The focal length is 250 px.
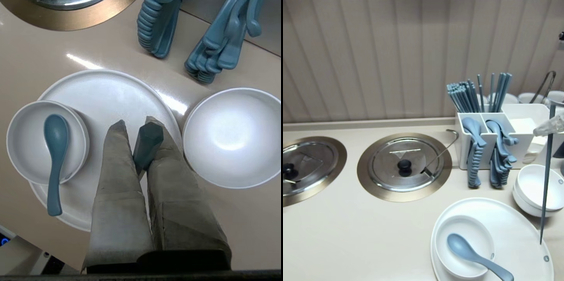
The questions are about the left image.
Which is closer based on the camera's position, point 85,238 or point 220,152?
point 220,152

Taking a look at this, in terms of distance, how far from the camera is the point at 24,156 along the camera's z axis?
1.177ft

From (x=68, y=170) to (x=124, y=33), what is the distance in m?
0.21

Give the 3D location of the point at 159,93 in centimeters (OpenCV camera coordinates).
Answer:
(2.7, -6.8, 36.7)

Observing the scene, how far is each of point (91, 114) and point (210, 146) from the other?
6.92 inches

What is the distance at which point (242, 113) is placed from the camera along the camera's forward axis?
1.045 feet

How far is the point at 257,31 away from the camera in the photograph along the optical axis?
21.5 centimetres

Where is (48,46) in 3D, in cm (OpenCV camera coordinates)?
(-14.3, -14.7, 37.9)

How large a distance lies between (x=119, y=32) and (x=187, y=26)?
0.10 metres

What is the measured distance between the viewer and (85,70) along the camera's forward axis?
378 millimetres

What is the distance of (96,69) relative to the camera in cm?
36.4

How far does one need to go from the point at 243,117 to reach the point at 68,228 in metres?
0.32

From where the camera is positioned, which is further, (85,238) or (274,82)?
(85,238)

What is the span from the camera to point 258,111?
30.5cm

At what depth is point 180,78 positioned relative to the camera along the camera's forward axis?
1.187 feet

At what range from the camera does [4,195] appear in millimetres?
422

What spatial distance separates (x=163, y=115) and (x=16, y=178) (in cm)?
26.9

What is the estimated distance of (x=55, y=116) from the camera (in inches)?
13.85

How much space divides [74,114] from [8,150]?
111 millimetres

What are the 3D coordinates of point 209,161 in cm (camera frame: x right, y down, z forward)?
(8.6, 2.6, 32.4)

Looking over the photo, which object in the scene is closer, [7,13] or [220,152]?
[220,152]
